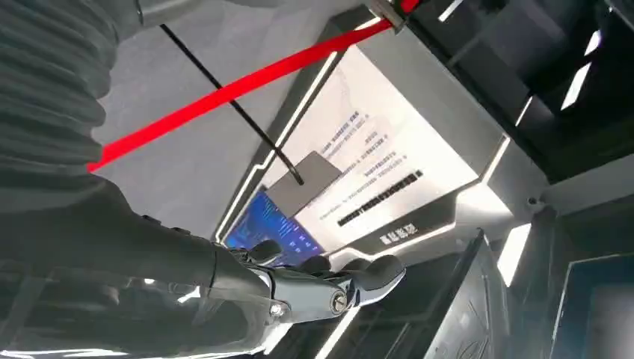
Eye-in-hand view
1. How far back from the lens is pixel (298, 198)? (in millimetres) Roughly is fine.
1076 millimetres
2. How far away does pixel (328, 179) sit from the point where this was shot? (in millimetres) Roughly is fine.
1097 millimetres
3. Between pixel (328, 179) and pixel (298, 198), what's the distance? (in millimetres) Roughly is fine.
121 millimetres
